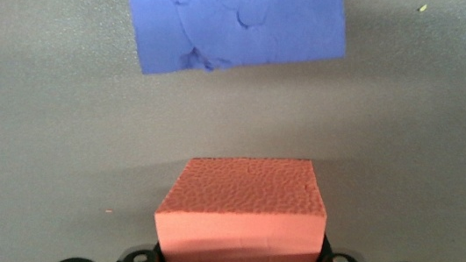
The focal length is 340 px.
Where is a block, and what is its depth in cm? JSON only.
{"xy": [240, 222], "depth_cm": 11.7}
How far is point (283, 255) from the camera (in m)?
0.12
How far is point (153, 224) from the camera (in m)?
0.17
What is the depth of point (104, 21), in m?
0.15
